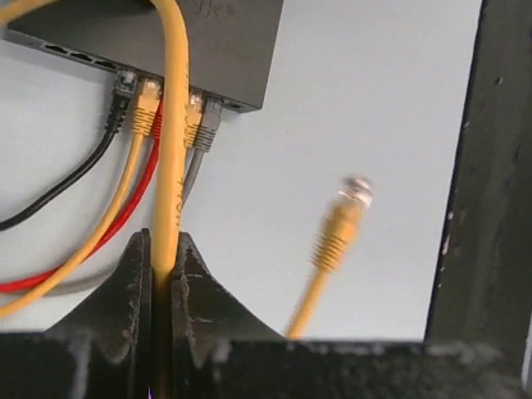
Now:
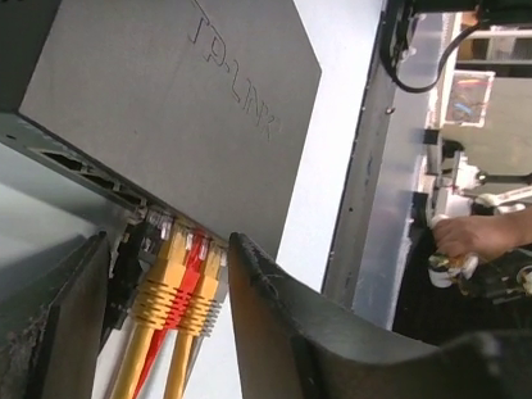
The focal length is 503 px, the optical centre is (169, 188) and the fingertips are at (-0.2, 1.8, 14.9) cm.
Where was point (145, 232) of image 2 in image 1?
[118, 80]
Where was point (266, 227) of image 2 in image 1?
[238, 79]
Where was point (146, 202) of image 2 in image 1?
[118, 66]
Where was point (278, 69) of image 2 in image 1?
out of view
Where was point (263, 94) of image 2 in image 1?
out of view
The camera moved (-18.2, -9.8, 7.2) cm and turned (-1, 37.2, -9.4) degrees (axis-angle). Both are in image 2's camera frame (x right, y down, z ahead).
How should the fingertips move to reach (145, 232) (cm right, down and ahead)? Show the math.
Same point in image 1: (118, 80)
Lens distortion: small
Corrected for the turn = (118, 80) rotated by (1, -37.2, 9.4) degrees = (-268, -11)
Disparity in x = -268 - 145 = -413 px
Pixels from centre = -268 - 169 = -437 px
Depth = (focal length * move right - pixels from centre * move ahead) / disparity = (503 * (-18.2) - (-437) * 7.2) / (-413) = (-9154.6 - (-3146.4)) / (-413) = -6008.2 / (-413) = 14.5 cm
Right of the camera = (x - centre x) * depth / focal length = (145 - 169) * 14.5 / 503 = -0.7 cm
Down from the camera = (y - centre y) * depth / focal length = (232 - 188) * 14.5 / 503 = 1.3 cm
From the fingertips = (right, down, depth) - fingertips = (-0.7, 1.3, 14.5) - (-0.2, 1.8, 14.9) = (-0.5, -0.5, -0.4) cm
Would closing now pinch that exact spot? yes
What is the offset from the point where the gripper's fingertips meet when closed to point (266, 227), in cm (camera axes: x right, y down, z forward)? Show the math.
Same point in image 1: (238, 79)
Lens distortion: small
Corrected for the turn = (238, 79) rotated by (1, -37.2, 9.4) degrees = (-91, 40)
Disparity in x = -91 - 266 = -357 px
Pixels from centre = -91 - 169 = -260 px
Depth = (focal length * move right - pixels from centre * move ahead) / disparity = (503 * (-18.2) - (-260) * 7.2) / (-357) = (-9154.6 - (-1872)) / (-357) = -7282.6 / (-357) = 20.4 cm
Right of the camera = (x - centre x) * depth / focal length = (266 - 169) * 20.4 / 503 = 3.9 cm
Down from the camera = (y - centre y) * depth / focal length = (227 - 188) * 20.4 / 503 = 1.6 cm
From the fingertips = (right, down, depth) - fingertips = (3.9, 1.6, 20.4) - (-0.2, 1.8, 14.9) = (4.1, -0.2, 5.5) cm
Would closing now pinch that exact spot? no
